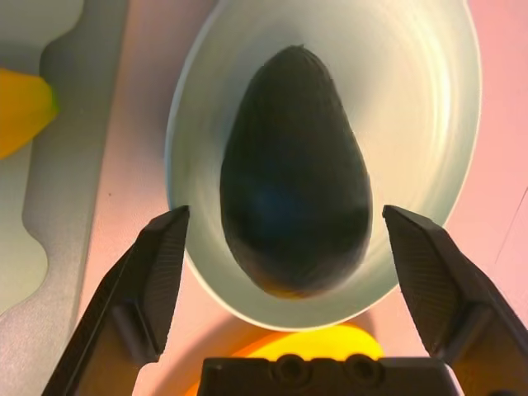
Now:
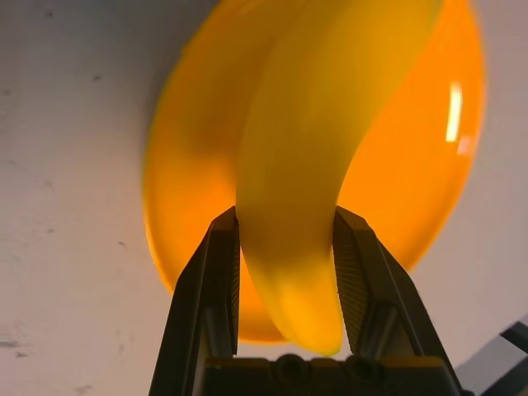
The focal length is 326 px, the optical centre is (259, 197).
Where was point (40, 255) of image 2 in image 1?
out of view
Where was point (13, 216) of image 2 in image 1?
out of view
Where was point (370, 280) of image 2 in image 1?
on the gripper
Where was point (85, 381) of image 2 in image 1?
out of view
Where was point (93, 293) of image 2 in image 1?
out of view
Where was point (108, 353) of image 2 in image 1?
out of view
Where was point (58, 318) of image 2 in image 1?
out of view
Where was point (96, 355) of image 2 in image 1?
out of view
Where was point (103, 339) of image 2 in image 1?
out of view
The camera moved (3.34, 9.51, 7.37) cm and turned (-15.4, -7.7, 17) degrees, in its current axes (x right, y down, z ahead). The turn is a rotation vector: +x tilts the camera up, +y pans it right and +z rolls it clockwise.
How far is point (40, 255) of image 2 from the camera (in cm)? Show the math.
Same point in image 1: out of view, so can't triangulate
Depth by eye ≈ 13.0 cm
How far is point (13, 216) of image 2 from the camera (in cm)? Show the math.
Same point in image 1: out of view, so can't triangulate
Depth by eye ≈ 12.0 cm
